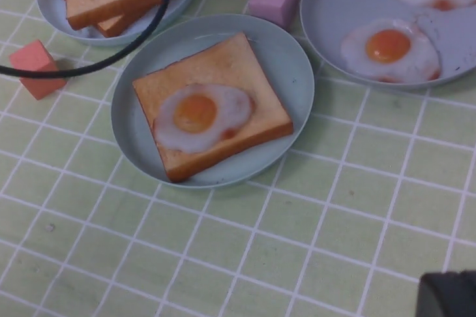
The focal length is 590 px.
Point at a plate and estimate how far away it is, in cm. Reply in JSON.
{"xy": [193, 35], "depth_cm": 57.9}
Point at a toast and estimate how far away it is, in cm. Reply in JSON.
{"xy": [225, 64], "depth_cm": 54.2}
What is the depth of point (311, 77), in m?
0.514
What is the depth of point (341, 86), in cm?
52.6
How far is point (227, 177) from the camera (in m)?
0.504
